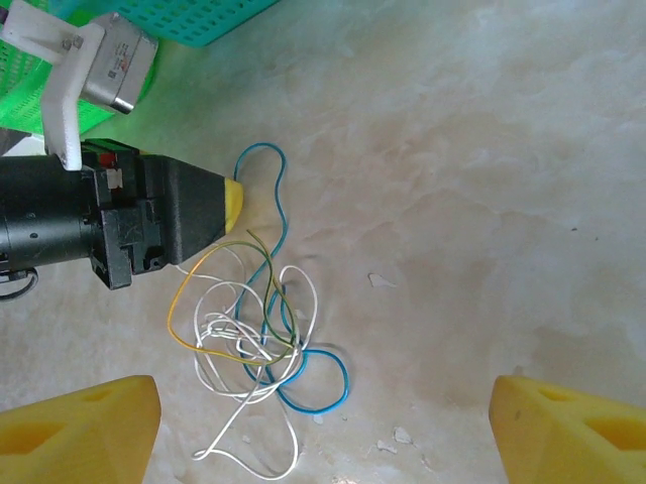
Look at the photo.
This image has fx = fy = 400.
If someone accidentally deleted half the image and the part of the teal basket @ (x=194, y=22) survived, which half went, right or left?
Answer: right
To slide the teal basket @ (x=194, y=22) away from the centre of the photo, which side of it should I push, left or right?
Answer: right
